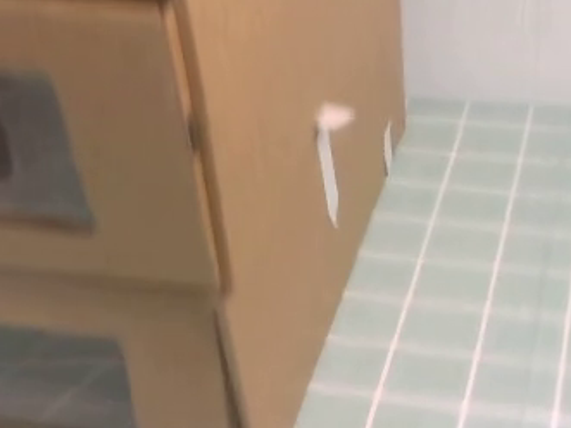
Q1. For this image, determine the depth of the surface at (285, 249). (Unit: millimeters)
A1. The z-distance from the camera to the surface at (285, 249) is 502 millimeters.

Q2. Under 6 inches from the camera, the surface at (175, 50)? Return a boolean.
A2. False

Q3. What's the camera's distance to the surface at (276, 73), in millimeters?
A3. The distance from the camera to the surface at (276, 73) is 450 millimeters.

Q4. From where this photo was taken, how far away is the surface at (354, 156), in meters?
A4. The surface at (354, 156) appears at a camera distance of 0.631 meters.

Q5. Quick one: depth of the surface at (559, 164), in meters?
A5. The surface at (559, 164) has a depth from the camera of 0.739 meters.

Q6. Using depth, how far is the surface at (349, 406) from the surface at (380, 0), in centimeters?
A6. distance from the surface at (349, 406) to the surface at (380, 0) is roughly 25.7 centimeters

